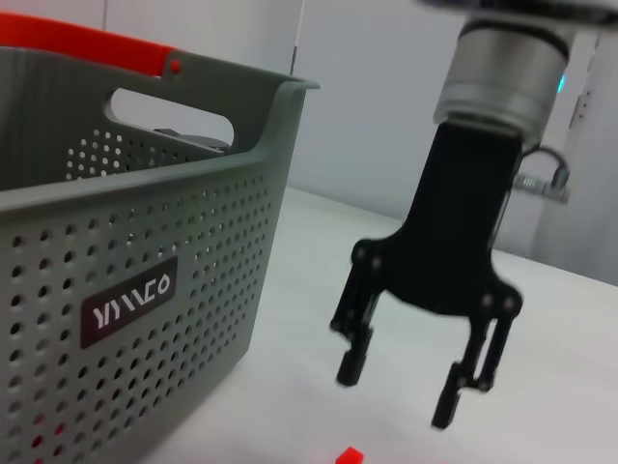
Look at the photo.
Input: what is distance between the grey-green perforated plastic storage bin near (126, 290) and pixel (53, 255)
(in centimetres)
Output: ~4.5 centimetres
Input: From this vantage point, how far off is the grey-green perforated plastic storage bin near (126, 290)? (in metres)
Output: ~0.238 metres
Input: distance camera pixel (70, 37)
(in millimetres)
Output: ~443 millimetres
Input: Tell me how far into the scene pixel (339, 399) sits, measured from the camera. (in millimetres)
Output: ~390 millimetres
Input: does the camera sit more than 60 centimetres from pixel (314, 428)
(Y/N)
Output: N
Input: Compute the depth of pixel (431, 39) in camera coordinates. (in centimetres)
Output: ~80.8 centimetres
